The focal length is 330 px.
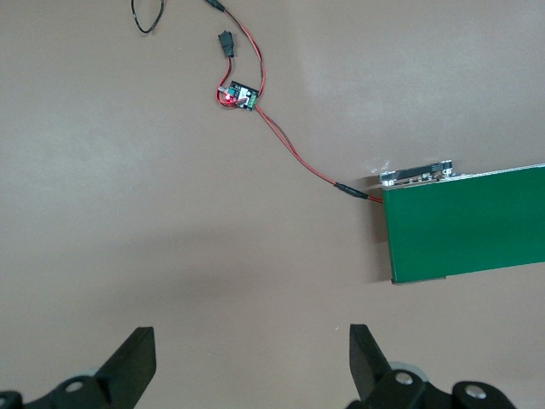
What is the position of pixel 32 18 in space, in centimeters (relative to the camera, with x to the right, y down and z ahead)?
(-40.7, -31.9, 55.2)

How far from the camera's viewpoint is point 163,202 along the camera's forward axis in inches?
23.21

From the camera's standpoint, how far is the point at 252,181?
576 millimetres

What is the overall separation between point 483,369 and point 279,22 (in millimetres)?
718

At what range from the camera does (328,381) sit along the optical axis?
628 mm

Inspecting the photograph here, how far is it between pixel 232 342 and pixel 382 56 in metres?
0.571

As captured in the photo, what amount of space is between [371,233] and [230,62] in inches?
14.86

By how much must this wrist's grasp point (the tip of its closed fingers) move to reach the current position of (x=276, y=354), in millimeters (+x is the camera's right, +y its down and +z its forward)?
(12, 216, 460)

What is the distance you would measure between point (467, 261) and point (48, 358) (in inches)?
31.15

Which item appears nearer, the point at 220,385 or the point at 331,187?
the point at 331,187

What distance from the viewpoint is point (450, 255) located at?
0.506 metres

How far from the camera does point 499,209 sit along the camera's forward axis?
1.613 ft

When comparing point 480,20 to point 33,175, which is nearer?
point 480,20

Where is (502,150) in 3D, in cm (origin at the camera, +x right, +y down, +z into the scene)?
(38.2, -9.7, 54.8)

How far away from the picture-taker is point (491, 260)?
50.1 cm

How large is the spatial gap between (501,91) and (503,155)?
0.104m

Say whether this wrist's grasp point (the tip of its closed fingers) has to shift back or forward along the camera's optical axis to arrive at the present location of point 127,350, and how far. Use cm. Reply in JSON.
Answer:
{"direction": "back", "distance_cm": 3.9}

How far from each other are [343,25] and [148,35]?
0.323 meters

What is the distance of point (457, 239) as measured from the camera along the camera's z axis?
0.502 meters

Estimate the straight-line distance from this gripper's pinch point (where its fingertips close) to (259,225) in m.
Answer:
0.425

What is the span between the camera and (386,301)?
598 mm

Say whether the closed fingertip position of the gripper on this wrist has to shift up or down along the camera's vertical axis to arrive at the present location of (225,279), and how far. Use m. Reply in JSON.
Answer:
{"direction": "down", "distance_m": 0.068}

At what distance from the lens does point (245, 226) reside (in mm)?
589

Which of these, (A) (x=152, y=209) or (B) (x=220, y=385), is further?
(B) (x=220, y=385)

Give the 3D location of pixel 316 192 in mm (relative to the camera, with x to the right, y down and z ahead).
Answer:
(71, -26, 574)

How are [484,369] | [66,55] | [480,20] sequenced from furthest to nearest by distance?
[484,369] > [66,55] > [480,20]

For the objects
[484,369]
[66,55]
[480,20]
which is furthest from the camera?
[484,369]
